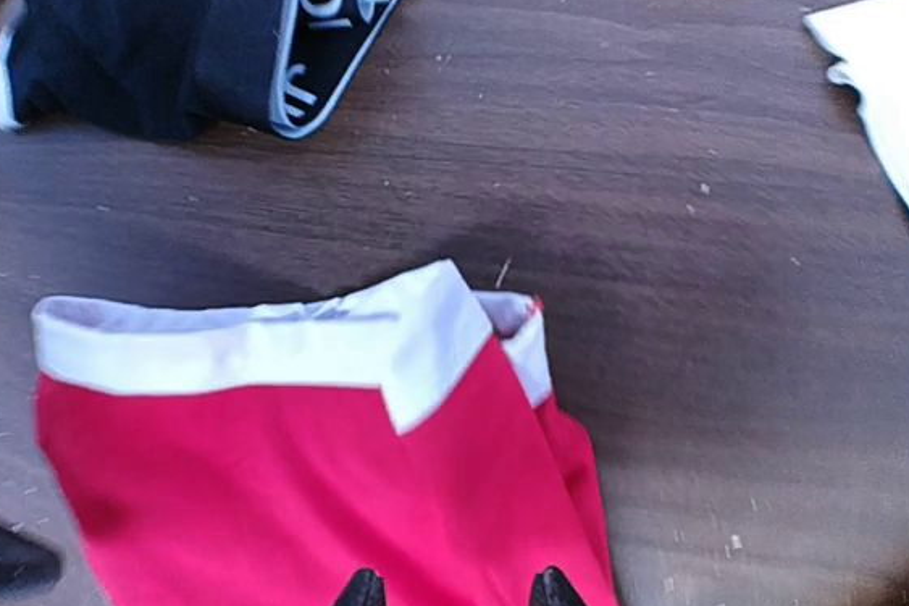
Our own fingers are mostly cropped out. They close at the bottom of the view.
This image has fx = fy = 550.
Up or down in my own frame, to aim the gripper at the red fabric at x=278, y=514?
down
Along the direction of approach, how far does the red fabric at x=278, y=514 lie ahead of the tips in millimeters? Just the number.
53
